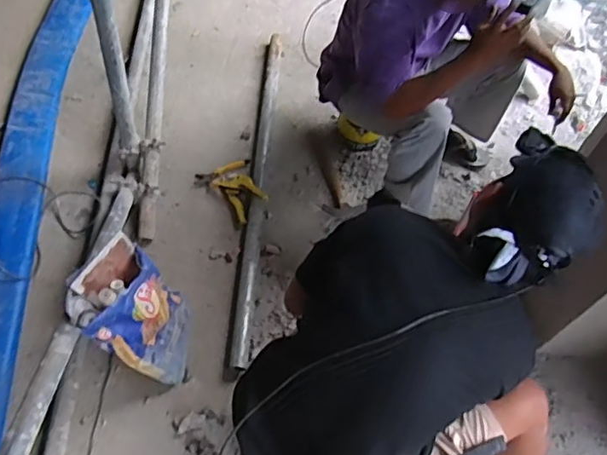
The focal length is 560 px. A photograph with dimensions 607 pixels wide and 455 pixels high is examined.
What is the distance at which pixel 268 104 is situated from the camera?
201.3 centimetres

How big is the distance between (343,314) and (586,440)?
3.018 ft

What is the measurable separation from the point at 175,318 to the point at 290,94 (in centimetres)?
99.4

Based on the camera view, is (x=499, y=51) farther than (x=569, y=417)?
No

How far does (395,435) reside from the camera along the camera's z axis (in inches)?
36.37

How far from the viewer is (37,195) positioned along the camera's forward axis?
5.533 feet

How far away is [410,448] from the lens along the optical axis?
3.098ft

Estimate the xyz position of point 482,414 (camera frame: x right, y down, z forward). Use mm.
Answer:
(330, 346, 1037)

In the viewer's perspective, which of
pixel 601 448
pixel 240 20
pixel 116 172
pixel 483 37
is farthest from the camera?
pixel 240 20

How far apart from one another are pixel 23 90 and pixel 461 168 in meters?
1.535

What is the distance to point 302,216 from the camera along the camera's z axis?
5.788ft

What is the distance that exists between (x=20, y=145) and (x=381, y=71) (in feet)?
3.844

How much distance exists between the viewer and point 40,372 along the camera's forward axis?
106.2 cm

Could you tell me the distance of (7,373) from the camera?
1.395 m

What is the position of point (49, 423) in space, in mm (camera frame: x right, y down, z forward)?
(-599, 462, 1318)

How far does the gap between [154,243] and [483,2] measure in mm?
1101

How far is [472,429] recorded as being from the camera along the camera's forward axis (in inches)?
40.53

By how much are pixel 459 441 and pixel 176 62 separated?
168.1 cm

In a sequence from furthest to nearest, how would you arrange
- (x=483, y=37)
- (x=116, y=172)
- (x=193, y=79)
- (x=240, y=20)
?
(x=240, y=20)
(x=193, y=79)
(x=116, y=172)
(x=483, y=37)

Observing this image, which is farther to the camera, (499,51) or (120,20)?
(120,20)

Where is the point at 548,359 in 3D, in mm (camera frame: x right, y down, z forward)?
(690, 373, 1579)

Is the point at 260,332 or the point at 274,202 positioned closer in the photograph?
the point at 260,332

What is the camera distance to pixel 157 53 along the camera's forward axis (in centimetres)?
178.9
